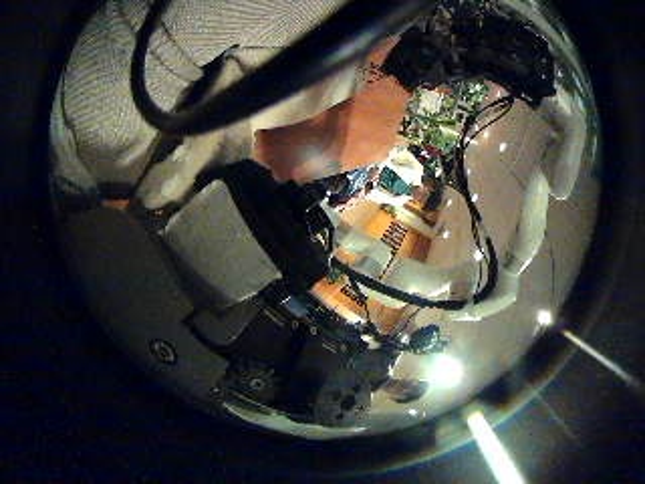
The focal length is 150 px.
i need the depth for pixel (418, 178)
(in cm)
117.1 centimeters

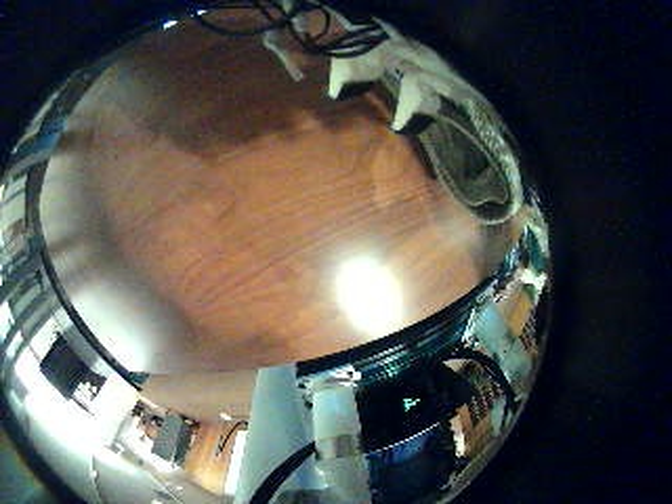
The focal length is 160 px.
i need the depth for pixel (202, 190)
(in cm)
10.1 centimeters

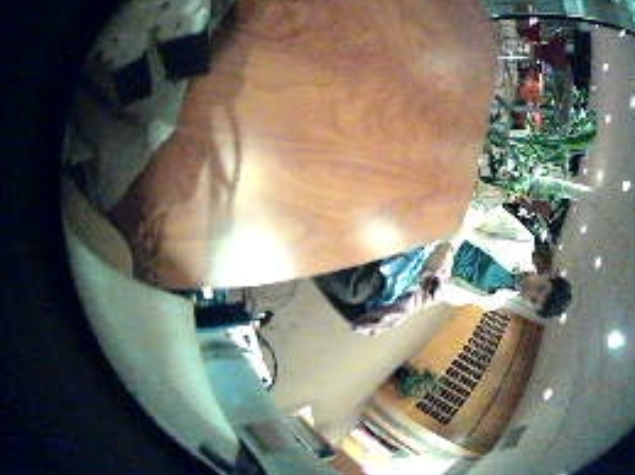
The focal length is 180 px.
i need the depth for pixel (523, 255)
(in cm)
46.8 centimeters

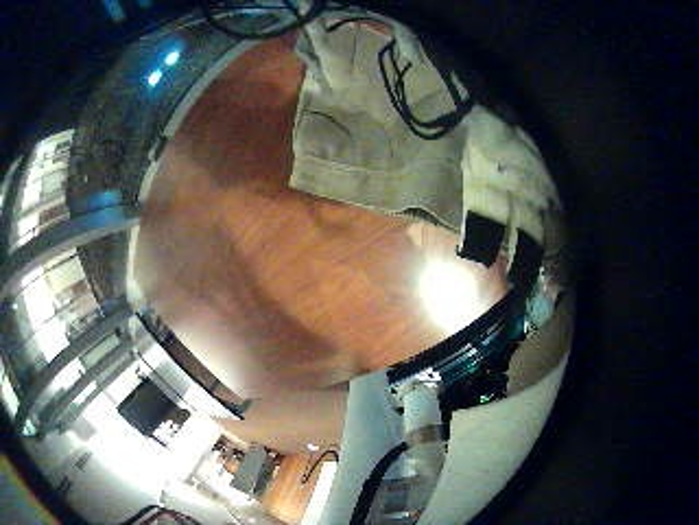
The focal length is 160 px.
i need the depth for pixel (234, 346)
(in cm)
39.2 centimeters

